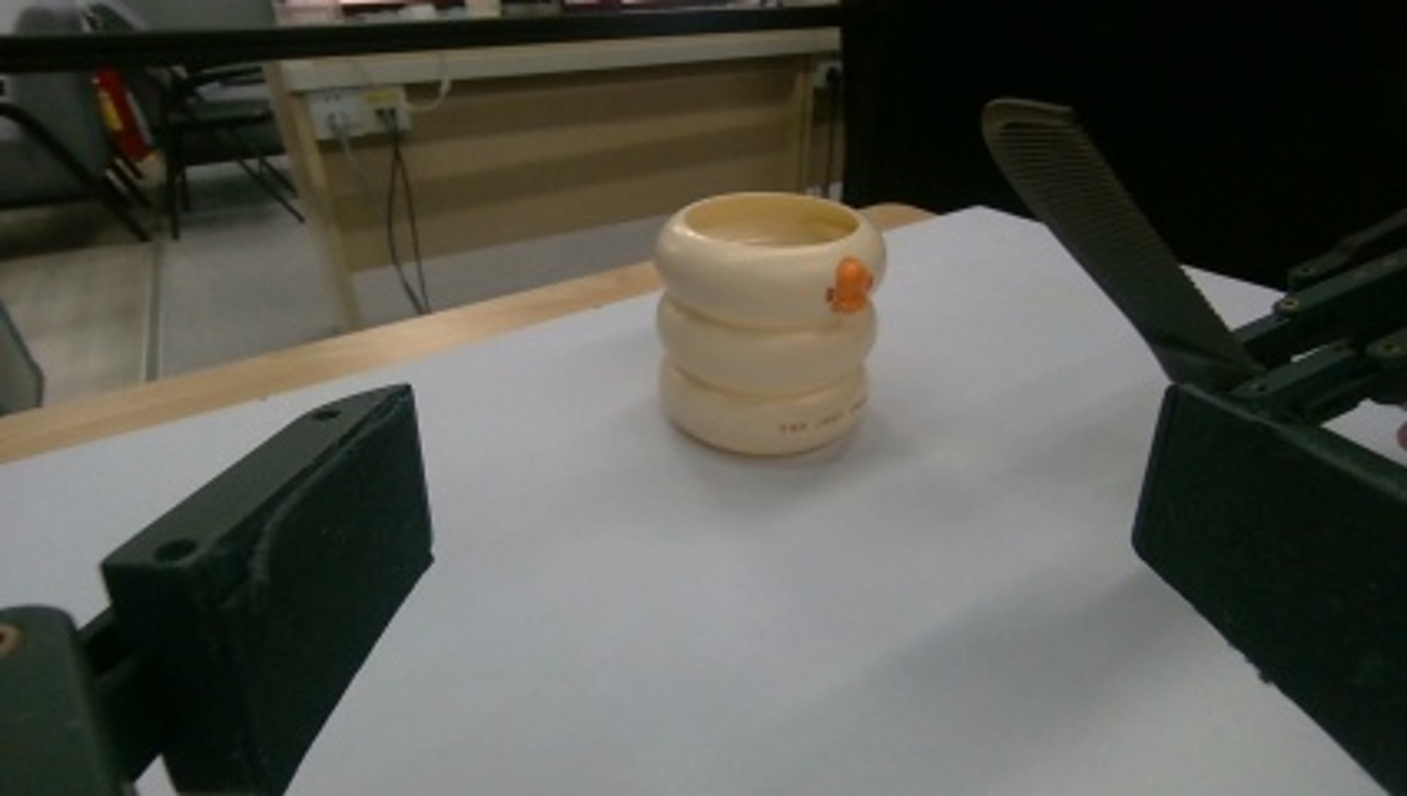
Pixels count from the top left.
[request] Along the viewing direction, how far away is the cup located at [768, 257], in mm?
[reply] 285
[request] Jaw opening for the cup located at [768, 257], in mm?
[reply] 96
